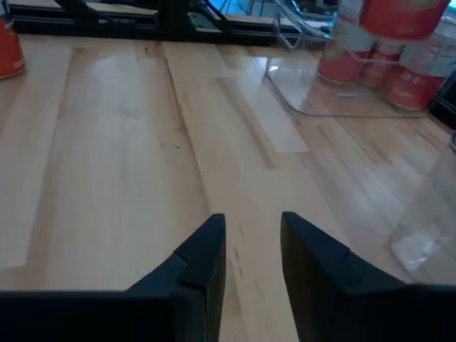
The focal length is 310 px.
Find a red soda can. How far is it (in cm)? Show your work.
Pixel: (351, 42)
Endpoints: (332, 36), (370, 50)
Size in the image = sqrt((370 - 332)^2 + (50 - 36)^2) = 40 px
Real size: about 5.8 cm
Distance from the camera = focal length * real size / size in the image = 310 * 5.8 / 40 = 45.0 cm
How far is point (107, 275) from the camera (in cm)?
21.4
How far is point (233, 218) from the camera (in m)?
0.268
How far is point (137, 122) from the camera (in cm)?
35.1
